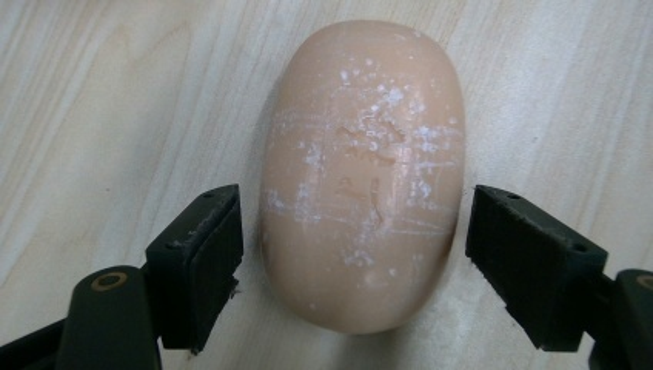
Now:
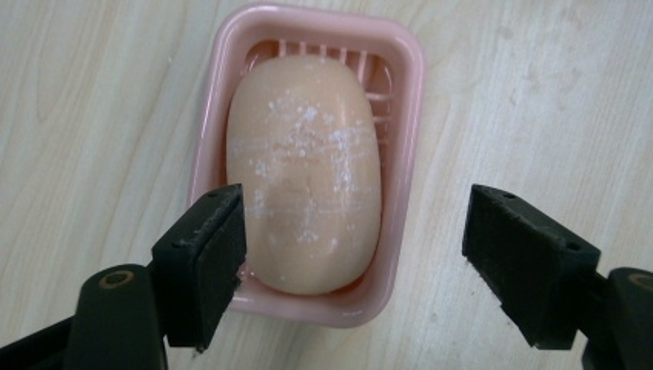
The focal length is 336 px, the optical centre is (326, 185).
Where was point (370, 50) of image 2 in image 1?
out of view
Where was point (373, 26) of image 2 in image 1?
out of view
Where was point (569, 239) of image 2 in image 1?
on the gripper
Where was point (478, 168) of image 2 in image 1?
out of view
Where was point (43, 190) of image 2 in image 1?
out of view
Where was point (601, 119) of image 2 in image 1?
out of view
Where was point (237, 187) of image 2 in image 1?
on the gripper
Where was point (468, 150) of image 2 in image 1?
out of view
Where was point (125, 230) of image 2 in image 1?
out of view
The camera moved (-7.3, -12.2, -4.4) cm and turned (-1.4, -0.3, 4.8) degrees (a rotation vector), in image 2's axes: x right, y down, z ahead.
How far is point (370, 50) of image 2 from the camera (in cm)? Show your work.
Same point in image 1: out of view, so can't triangulate
Estimated depth ≈ 13.8 cm
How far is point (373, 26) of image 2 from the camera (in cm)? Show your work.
Same point in image 1: out of view, so can't triangulate
Estimated depth ≈ 13.2 cm
